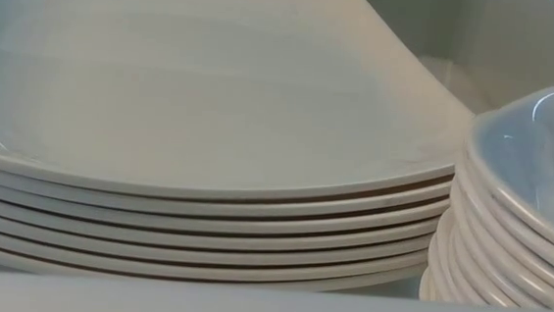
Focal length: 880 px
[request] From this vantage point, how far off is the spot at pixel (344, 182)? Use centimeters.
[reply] It's about 33.4 cm away.
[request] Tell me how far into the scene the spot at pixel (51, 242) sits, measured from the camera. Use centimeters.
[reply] Around 31.1 cm.
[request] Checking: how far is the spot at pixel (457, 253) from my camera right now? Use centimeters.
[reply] Roughly 29.8 cm.
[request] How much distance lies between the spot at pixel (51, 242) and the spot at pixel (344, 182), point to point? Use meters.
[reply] 0.110 m
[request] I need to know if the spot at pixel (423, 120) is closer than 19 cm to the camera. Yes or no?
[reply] No
